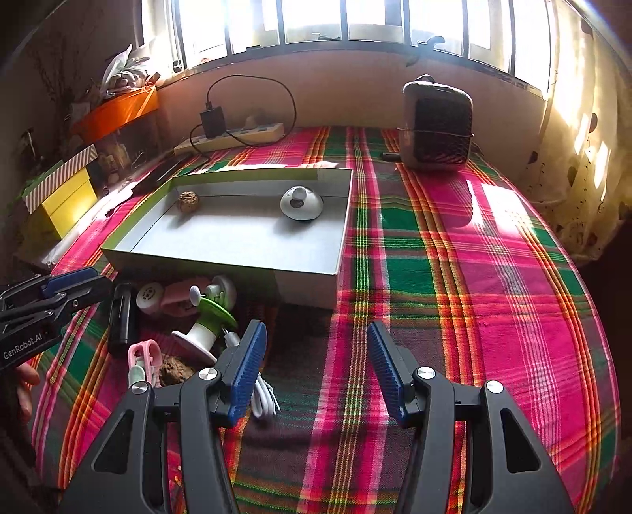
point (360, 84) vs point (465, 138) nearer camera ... Point (465, 138).
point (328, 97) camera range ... 46 cm.
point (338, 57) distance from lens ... 38 cm.
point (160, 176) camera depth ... 36 cm.
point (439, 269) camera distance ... 18 cm.
